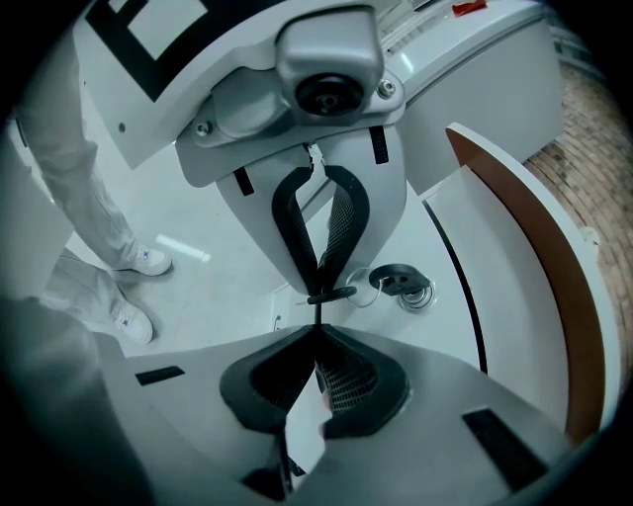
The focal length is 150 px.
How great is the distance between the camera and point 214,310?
51.9 centimetres

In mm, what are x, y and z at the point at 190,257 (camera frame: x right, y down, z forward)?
(-537, 21, 525)

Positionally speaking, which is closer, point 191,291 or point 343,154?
point 343,154

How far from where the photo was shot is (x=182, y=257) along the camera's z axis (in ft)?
1.659

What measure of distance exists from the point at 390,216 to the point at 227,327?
0.684 metres

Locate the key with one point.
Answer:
[332, 294]

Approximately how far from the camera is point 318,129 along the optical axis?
0.073 metres

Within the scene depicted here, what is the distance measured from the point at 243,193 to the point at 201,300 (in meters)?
0.625

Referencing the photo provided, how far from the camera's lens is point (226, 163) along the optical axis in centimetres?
8.1

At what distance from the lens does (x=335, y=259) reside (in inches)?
4.84

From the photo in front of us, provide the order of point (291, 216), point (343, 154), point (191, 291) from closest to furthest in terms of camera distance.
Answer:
point (343, 154) → point (291, 216) → point (191, 291)

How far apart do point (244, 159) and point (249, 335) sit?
2.204 ft

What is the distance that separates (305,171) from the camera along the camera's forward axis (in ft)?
0.306

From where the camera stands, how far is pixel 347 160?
0.290 ft

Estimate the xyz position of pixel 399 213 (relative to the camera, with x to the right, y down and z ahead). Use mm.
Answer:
(63, -30, 105)

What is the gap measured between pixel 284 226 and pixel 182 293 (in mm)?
645

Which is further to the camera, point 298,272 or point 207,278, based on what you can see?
point 207,278

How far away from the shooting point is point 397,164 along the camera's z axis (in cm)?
8.8
